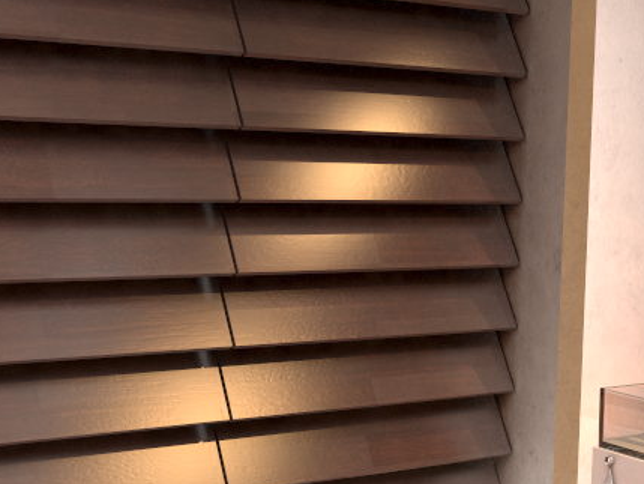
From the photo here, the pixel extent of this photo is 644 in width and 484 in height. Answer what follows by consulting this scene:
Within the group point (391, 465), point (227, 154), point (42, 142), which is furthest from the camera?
point (391, 465)

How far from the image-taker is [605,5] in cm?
461

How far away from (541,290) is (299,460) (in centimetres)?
88

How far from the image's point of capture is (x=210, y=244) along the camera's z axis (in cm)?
346

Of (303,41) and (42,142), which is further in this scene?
(303,41)

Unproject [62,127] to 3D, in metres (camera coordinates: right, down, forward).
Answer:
(-0.63, -0.28, 3.26)

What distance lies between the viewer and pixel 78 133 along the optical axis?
3275 mm

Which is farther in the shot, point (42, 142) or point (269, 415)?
point (269, 415)

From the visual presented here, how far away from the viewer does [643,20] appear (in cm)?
473

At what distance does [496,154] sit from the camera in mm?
4019

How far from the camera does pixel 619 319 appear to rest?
15.7 feet

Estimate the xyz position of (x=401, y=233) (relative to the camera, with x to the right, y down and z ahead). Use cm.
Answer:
(23, -2, 381)

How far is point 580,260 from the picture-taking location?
391 centimetres

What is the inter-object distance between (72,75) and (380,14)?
3.15 feet

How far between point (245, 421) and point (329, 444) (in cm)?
26

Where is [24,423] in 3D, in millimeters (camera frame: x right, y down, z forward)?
(-701, 424, 3198)

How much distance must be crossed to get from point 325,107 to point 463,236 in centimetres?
63

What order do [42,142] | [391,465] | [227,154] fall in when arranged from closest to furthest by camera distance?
[42,142]
[227,154]
[391,465]

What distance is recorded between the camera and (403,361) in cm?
386

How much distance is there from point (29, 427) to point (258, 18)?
1.19m

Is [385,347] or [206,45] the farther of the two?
[385,347]

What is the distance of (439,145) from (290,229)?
582 mm

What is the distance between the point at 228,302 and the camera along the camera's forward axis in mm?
3523
